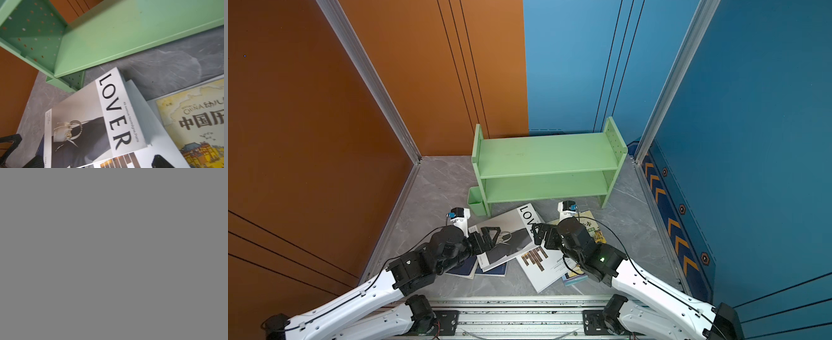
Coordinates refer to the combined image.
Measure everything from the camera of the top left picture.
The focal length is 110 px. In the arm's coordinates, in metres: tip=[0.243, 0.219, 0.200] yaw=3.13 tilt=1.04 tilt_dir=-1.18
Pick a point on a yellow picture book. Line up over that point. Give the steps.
Yellow picture book: pixel (218, 138)
Spot straight below the gripper: (143, 159)
Error right in the picture ~ 0.121 m
Error up in the picture ~ 0.032 m
Picture right, in the arm's axes = (cos(yaw), sin(yaw)) = (cos(3.13), sin(3.13)) = (-1.000, 0.012)
Picture up, in the arm's axes = (-sin(yaw), cos(yaw)) = (-0.012, -1.000)
Move = error right * picture right + error up * picture up = 0.121 * (-1.000, 0.012) + 0.032 * (-0.012, -1.000) = (-0.121, -0.031) m
New position = tip + move = (0.243, 0.219) + (-0.121, -0.031) = (0.122, 0.188) m
Length of the move = sqrt((-0.121)**2 + (-0.031)**2) = 0.125 m
Lined up already (within 0.02 m)? 0.125 >= 0.02, so no
